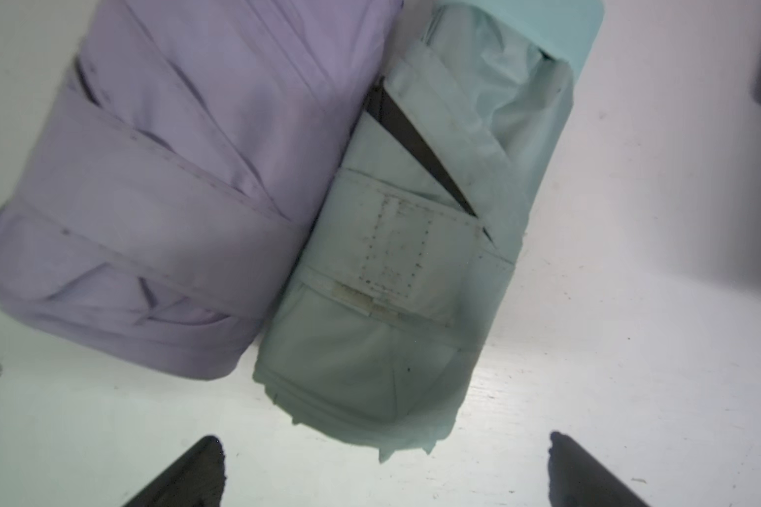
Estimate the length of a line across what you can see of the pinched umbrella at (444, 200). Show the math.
Actual span ≈ 6.0 cm
Endpoints: (343, 160), (523, 231)
Apparent span = √((523 − 343)² + (231 − 160)²) = 193 px
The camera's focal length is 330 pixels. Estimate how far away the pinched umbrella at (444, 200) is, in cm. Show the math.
Depth = focal length × actual span / apparent span = 330 × 6.0 / 193 = 10.3 cm
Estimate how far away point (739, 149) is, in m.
0.151
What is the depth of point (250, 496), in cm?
14.4
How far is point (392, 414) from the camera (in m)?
0.106
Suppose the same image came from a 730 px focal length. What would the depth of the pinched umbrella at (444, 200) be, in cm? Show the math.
Depth = focal length × actual span / apparent span = 730 × 6.0 / 193 = 22.7 cm
